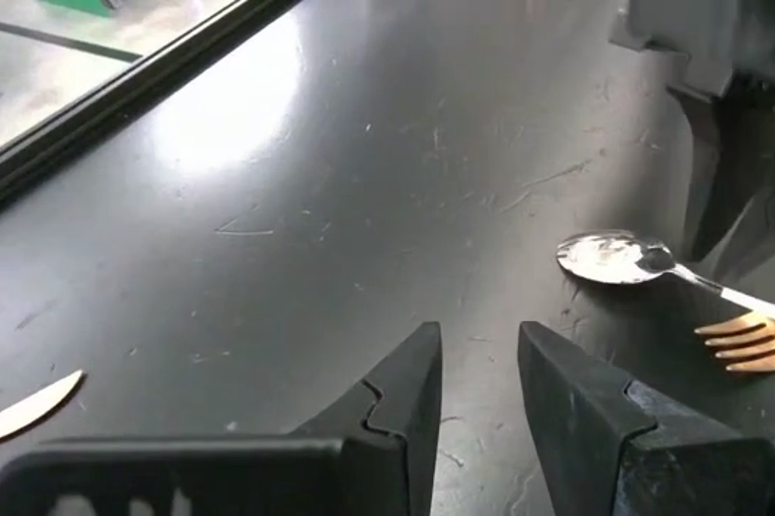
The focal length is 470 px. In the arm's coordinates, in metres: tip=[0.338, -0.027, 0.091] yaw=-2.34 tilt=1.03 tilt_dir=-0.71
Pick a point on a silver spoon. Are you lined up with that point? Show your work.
Silver spoon: at (610, 257)
Where the gripper would land if it went straight down: (487, 458)
Offset right in the image ~ 0.067 m
Offset up in the image ~ 0.094 m
Image right, in the arm's axes = (cos(yaw), sin(yaw)) = (cos(-2.34), sin(-2.34)) = (-0.696, -0.718)
Image up, in the arm's axes = (-sin(yaw), cos(yaw)) = (0.718, -0.696)
Move = offset right * image right + offset up * image up = 0.067 * (-0.696, -0.718) + 0.094 * (0.718, -0.696) = (0.021, -0.114) m
Target = tip + move = (0.338, -0.027) + (0.021, -0.114) = (0.359, -0.141) m
Distance to move = sqrt(0.021**2 + (-0.114)**2) = 0.116 m
Lined up (within 0.02 m)? 0.116 >= 0.02, so no
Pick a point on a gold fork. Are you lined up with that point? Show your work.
Gold fork: at (772, 337)
Where the gripper would land if it went straight down: (487, 458)
Offset right in the image ~ 0.125 m
Offset up in the image ~ 0.045 m
Image right, in the arm's axes = (cos(yaw), sin(yaw)) = (cos(-2.34), sin(-2.34)) = (-0.696, -0.718)
Image up, in the arm's axes = (-sin(yaw), cos(yaw)) = (0.718, -0.696)
Move = offset right * image right + offset up * image up = 0.125 * (-0.696, -0.718) + 0.045 * (0.718, -0.696) = (-0.055, -0.121) m
Target = tip + move = (0.338, -0.027) + (-0.055, -0.121) = (0.283, -0.148) m
Distance to move = sqrt((-0.055)**2 + (-0.121)**2) = 0.133 m
Lined up (within 0.02 m)? 0.133 >= 0.02, so no
